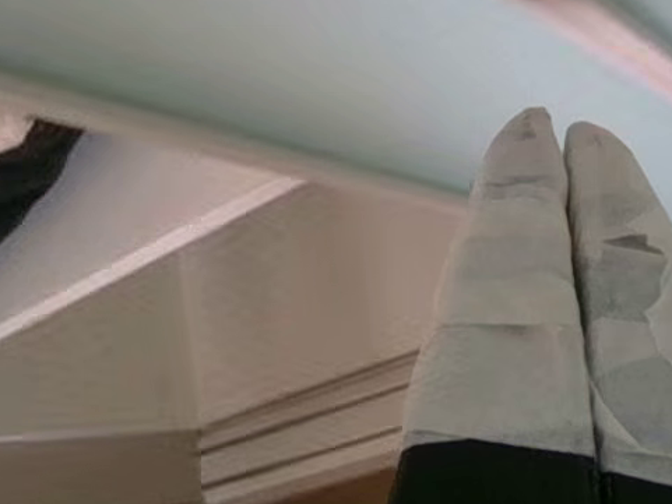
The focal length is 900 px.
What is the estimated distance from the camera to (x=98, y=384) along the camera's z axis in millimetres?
1053

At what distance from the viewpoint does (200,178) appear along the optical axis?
0.463 metres

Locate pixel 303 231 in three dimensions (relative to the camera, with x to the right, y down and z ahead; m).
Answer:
(-0.037, -0.026, 1.067)

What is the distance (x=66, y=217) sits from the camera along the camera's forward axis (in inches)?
21.41

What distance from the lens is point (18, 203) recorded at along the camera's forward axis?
49.0cm

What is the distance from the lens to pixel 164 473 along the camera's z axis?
43.19 inches

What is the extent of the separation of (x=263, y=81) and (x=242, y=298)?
0.901 meters

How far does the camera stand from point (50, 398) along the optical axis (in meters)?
1.008

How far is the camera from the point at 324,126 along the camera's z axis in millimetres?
265

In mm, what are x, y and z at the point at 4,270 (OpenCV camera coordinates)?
(-200, 9, 587)

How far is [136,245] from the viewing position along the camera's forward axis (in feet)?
1.668

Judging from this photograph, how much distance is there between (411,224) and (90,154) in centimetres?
49.2

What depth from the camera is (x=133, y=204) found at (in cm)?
50.2

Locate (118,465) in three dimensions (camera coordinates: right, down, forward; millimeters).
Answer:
(-237, 233, 1059)
